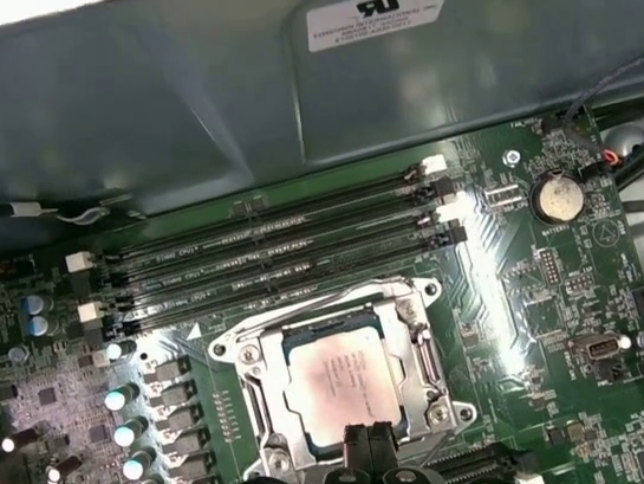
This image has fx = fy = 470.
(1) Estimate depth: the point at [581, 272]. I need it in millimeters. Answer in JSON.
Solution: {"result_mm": 205}
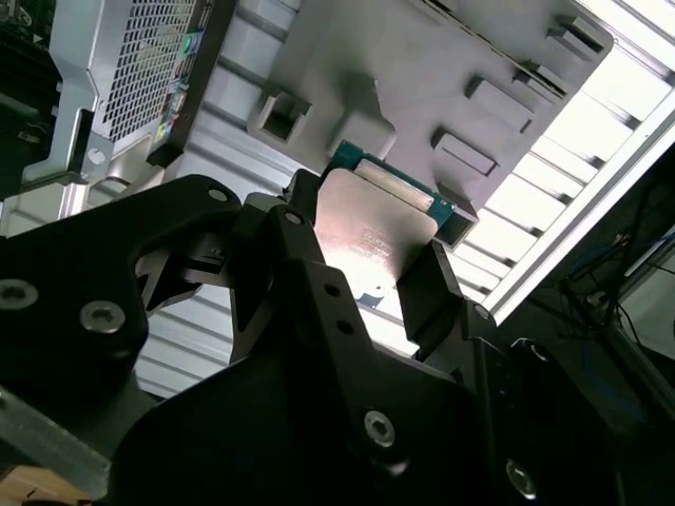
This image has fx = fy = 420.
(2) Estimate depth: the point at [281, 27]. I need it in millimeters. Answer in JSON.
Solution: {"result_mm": 319}
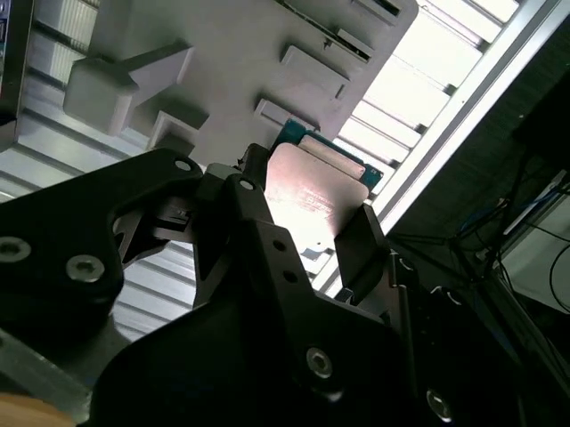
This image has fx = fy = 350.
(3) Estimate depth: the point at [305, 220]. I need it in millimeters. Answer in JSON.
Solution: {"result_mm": 151}
